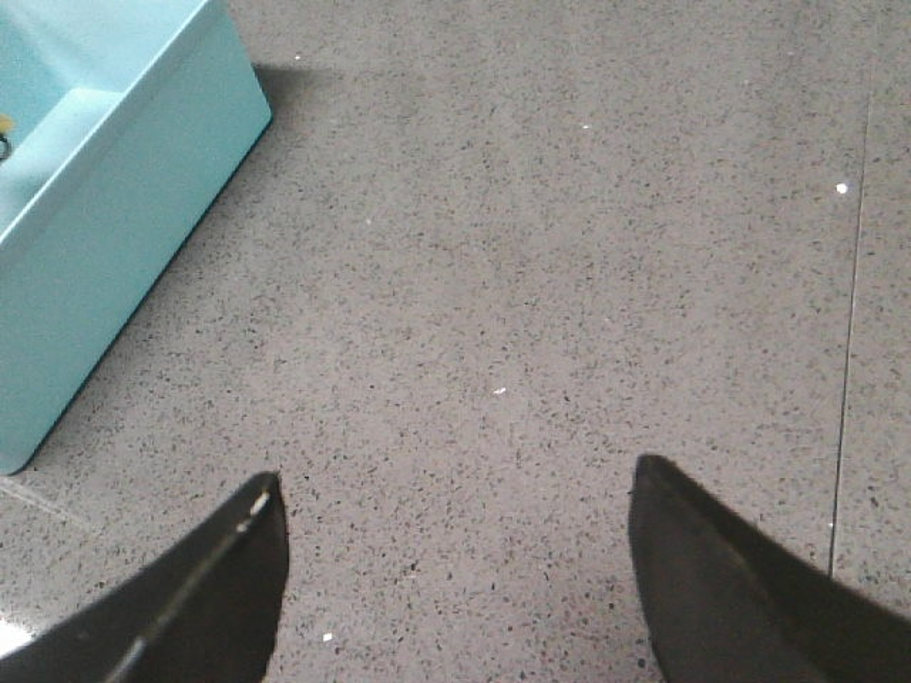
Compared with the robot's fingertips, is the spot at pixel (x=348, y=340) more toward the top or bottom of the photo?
top

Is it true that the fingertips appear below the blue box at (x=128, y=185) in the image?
yes

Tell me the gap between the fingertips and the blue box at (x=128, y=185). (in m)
0.370 m

